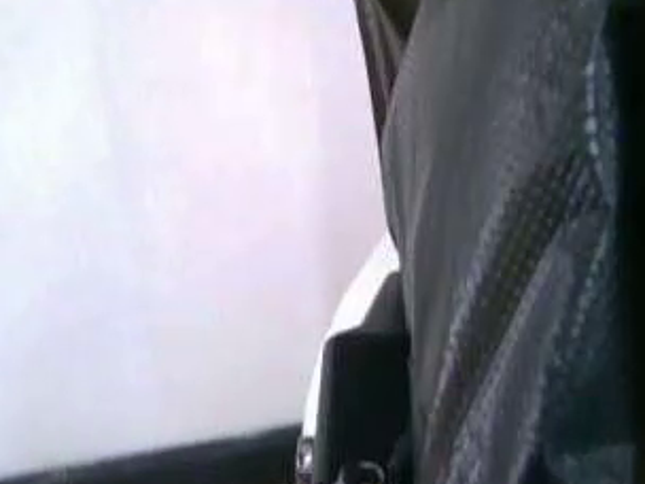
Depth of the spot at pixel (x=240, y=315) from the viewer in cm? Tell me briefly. 49.5 centimetres or so.
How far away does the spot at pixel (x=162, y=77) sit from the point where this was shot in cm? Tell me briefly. It's 40.6 centimetres away.
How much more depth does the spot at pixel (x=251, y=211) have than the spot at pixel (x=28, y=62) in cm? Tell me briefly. Estimated 6.4 centimetres.
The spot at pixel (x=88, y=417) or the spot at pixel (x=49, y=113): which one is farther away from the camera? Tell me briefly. Probably the spot at pixel (x=88, y=417).
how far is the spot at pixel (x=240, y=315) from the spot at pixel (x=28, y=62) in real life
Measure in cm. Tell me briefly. My estimate is 18.4 centimetres.
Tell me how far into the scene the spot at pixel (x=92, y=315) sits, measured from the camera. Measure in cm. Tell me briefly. Around 47.6 centimetres.
